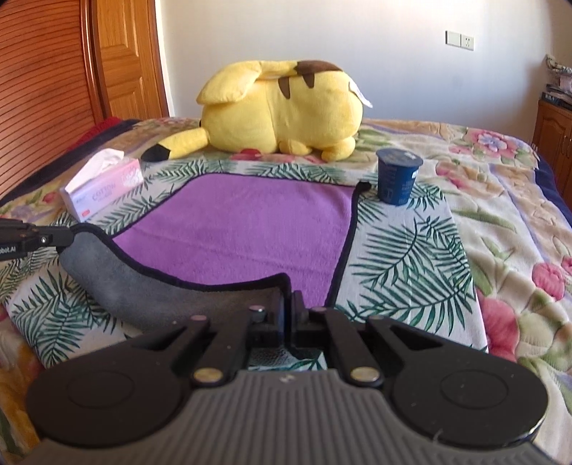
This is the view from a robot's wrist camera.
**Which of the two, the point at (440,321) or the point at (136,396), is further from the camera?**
point at (440,321)

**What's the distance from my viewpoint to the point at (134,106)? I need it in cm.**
139.9

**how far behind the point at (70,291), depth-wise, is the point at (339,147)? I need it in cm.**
30.4

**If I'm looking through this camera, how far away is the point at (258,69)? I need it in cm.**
51.5

